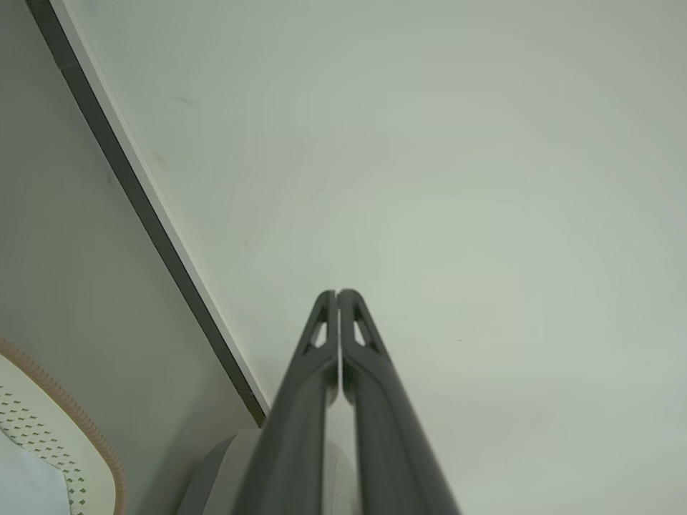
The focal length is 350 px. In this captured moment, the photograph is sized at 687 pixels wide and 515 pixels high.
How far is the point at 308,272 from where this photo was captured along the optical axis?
2.423 ft

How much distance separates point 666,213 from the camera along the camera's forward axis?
623mm

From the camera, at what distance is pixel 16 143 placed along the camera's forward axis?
0.480m

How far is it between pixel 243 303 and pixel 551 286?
0.655 metres

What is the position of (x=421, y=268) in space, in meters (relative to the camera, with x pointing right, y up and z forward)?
(0.159, -0.023, 0.718)

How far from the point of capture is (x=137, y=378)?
2.024ft

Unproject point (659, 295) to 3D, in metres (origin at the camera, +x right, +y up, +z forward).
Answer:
(0.636, -0.075, 0.699)

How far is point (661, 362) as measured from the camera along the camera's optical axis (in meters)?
0.777

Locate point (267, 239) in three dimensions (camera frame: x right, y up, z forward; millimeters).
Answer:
(-154, 35, 708)

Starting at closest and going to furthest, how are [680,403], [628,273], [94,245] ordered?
[94,245] → [628,273] → [680,403]

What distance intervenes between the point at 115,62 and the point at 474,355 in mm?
915

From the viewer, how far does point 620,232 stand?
25.57 inches

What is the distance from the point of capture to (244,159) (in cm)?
63.5

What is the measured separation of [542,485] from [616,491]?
0.227 metres

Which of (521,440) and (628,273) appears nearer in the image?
(628,273)

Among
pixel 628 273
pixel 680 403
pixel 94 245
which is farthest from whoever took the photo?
pixel 680 403

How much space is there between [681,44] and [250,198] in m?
0.717

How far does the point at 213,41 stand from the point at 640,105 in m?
0.675

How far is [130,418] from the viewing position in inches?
22.87

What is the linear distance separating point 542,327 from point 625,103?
446 mm

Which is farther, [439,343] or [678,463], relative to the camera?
[678,463]

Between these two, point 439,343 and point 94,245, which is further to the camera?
point 439,343

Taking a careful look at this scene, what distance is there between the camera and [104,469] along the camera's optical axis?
0.378 m
